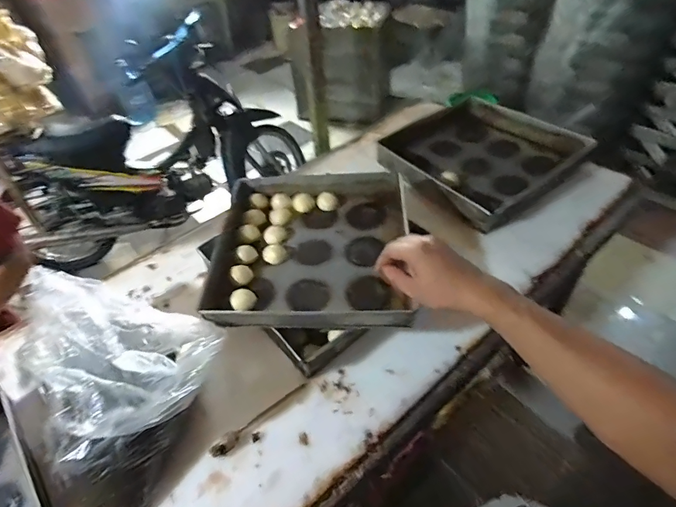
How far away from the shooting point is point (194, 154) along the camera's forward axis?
222.0cm

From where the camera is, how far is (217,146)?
7.215ft

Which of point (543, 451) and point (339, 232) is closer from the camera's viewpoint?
point (339, 232)

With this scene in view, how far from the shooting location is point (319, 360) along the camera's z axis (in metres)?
0.77

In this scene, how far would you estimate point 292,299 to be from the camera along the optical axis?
2.684ft

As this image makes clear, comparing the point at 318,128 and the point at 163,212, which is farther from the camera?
the point at 318,128

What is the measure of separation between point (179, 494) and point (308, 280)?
1.434 ft

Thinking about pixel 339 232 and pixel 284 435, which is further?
pixel 339 232

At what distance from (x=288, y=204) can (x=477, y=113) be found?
71.8cm

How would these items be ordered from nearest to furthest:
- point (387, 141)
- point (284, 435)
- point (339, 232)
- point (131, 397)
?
point (131, 397) < point (284, 435) < point (339, 232) < point (387, 141)

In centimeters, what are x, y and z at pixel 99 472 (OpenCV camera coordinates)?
(-35.7, 32.7, 58.9)

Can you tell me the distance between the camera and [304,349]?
802mm

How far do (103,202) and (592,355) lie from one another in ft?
7.66

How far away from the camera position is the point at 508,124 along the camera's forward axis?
1258 mm

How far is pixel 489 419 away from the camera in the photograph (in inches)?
65.27

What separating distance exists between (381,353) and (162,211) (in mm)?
1828

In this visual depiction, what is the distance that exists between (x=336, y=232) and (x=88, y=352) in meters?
0.53

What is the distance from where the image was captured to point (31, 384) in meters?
0.83

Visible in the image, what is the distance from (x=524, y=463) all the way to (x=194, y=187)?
6.795ft

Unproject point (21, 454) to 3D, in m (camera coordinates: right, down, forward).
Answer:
(-0.513, 0.324, 0.631)

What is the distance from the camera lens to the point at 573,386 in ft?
1.40

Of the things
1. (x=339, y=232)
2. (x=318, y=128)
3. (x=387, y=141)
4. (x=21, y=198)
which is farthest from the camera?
(x=318, y=128)

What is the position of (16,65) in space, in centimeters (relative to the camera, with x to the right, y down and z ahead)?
(-137.2, -79.9, 166.0)
